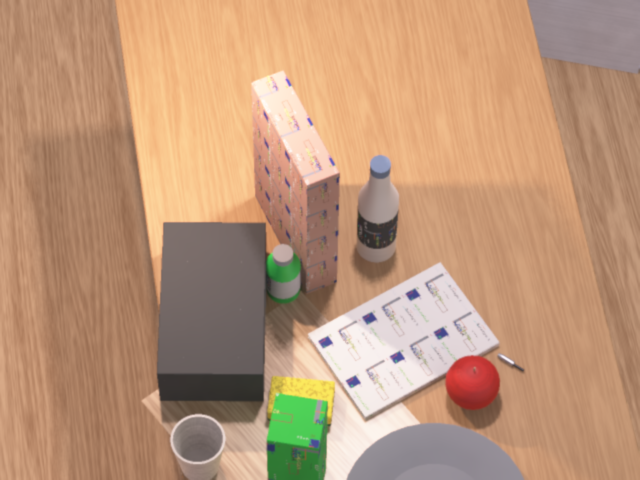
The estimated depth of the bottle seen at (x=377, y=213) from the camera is 3.5 m.
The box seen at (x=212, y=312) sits 3.4 m from the camera.
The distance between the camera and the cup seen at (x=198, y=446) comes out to 3.4 m.
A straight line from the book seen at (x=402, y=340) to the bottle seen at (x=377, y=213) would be 0.2 m long.
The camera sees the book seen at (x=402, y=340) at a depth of 3.5 m.
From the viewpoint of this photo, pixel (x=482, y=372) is 3.4 m away.
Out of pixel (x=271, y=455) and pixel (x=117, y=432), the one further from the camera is pixel (x=117, y=432).
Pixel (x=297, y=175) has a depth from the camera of 3.3 m.
